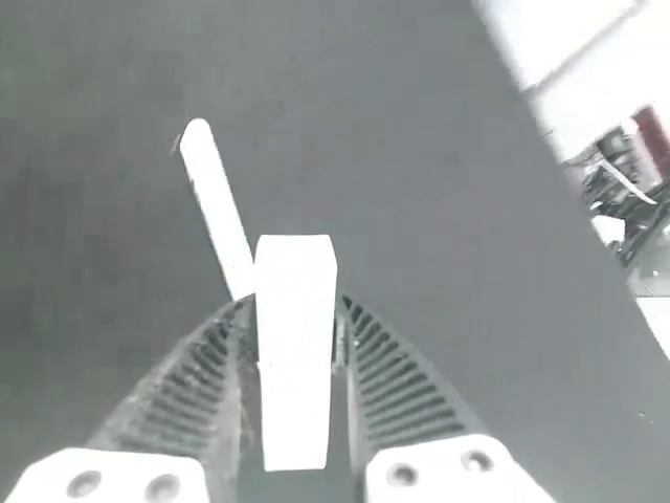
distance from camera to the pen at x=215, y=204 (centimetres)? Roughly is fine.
24 centimetres
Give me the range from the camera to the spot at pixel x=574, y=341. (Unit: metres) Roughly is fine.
0.32 metres
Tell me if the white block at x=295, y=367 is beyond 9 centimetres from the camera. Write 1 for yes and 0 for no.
1
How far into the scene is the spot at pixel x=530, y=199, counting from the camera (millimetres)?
321 millimetres
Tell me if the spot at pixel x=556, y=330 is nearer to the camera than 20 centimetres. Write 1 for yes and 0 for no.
0
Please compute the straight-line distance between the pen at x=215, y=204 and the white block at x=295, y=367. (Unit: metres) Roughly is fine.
0.13 metres
